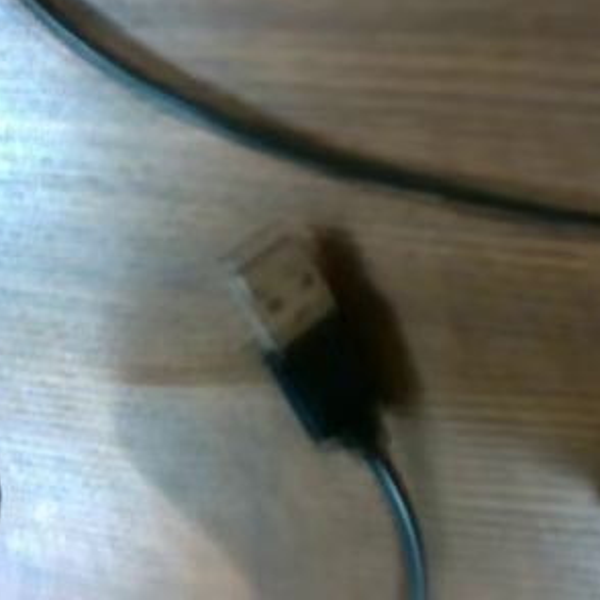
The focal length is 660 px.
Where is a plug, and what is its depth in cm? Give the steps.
Location: (278, 282)
Endpoints: (260, 240), (350, 445)
Span in pixels = sqrt((350 - 260)^2 + (445 - 240)^2) = 224 px
Physical span ≈ 3.4 cm
Depth = focal length * physical span / span in pixels = 660 * 3.4 / 224 = 10.0 cm
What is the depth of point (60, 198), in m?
0.105
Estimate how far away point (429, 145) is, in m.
0.094
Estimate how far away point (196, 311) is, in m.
0.105
